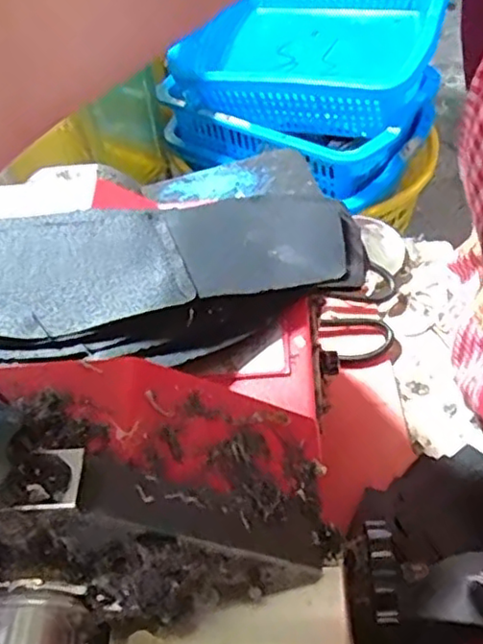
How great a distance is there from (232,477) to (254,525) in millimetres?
21

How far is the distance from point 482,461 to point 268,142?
863 millimetres

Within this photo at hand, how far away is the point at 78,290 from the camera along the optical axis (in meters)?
0.353

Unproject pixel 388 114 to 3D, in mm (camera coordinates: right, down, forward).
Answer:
(266, -374, 1160)

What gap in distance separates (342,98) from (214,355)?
0.918m

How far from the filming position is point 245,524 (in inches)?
10.22

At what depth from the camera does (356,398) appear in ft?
1.750

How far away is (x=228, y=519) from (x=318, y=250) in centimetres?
18.2

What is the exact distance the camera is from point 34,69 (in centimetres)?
24.6

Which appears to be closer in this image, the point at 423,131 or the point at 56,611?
the point at 56,611

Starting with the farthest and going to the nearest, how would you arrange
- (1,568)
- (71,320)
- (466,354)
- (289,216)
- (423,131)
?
(423,131), (466,354), (289,216), (71,320), (1,568)

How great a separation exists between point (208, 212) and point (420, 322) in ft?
0.855

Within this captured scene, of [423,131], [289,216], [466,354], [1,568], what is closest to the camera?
[1,568]

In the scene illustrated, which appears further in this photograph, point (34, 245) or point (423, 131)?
point (423, 131)

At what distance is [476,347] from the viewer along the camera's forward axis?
0.422 metres

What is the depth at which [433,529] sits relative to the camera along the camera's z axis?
46.1 centimetres

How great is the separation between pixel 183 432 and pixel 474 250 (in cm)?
24.6

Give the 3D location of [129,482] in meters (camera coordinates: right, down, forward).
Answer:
(-0.040, 0.057, 0.238)

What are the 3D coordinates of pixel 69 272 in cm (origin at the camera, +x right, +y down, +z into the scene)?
(-9.3, -2.8, 36.1)

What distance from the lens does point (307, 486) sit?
11.49 inches

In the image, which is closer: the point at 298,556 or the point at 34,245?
the point at 298,556

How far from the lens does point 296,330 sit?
366mm

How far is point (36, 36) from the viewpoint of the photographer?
23.8 cm
